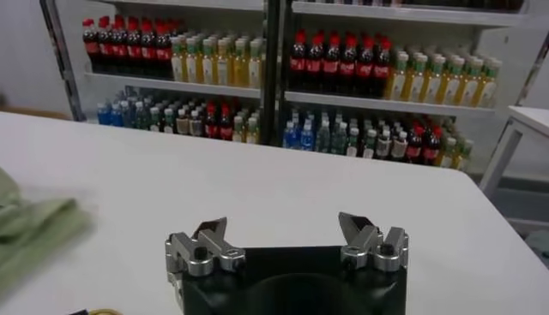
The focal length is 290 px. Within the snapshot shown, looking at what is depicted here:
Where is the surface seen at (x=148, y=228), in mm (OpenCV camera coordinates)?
(-172, 90, 376)

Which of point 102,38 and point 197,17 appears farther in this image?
point 197,17

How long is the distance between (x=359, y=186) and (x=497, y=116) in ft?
3.34

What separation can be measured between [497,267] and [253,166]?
1.275ft

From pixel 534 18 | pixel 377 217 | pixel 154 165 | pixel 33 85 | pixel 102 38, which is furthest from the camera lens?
pixel 33 85

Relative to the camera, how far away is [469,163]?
126.6cm

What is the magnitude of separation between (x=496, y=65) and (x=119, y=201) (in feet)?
4.48

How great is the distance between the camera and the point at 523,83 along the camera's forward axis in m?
1.03

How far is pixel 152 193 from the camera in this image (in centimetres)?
44.4

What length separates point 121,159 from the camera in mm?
526

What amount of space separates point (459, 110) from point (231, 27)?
1.15 metres

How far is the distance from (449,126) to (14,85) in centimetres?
298.5

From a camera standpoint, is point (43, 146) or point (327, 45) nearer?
point (43, 146)

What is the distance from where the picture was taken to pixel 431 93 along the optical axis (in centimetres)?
118.5

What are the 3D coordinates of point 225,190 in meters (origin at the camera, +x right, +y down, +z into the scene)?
(-0.086, 0.048, 0.462)

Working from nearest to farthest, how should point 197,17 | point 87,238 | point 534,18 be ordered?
point 87,238, point 534,18, point 197,17

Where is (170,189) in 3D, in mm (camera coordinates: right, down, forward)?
(-173, 46, 456)

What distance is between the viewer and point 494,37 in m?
1.24

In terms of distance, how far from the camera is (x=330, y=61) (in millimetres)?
1202

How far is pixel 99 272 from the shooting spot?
312 millimetres

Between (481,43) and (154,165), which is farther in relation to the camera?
(481,43)

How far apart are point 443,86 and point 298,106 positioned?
66.7 cm

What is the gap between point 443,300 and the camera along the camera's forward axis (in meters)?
0.31
